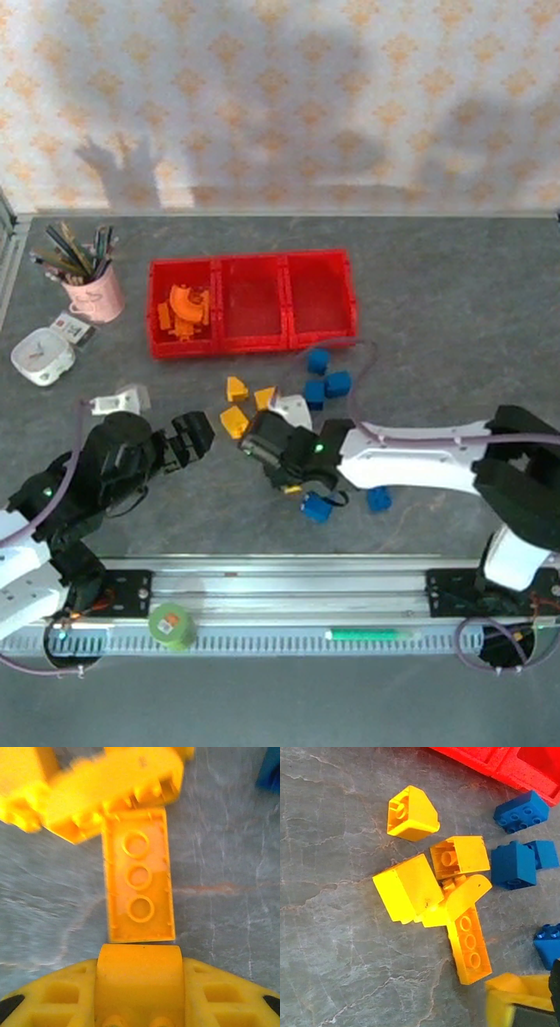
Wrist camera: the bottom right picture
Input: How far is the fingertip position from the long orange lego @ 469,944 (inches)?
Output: 7.0
